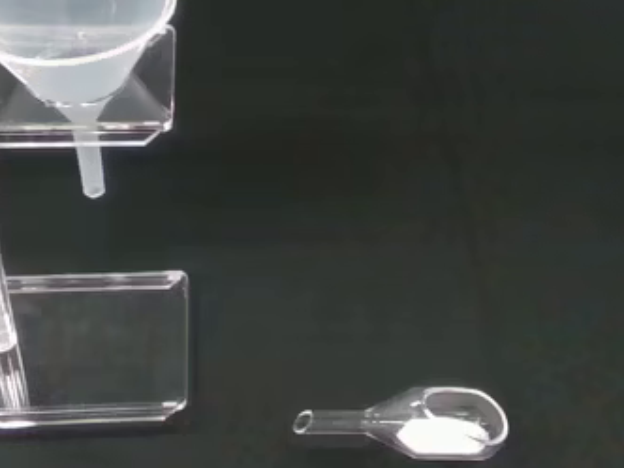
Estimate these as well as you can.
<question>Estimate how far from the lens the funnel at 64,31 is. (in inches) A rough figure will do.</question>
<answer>20in</answer>
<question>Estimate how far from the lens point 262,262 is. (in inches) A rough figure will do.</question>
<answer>27in</answer>
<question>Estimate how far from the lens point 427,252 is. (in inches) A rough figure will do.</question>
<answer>27in</answer>
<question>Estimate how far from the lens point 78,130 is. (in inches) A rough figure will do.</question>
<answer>19in</answer>
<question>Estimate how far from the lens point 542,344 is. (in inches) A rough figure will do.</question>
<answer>25in</answer>
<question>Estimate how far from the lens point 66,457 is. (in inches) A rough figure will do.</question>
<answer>23in</answer>
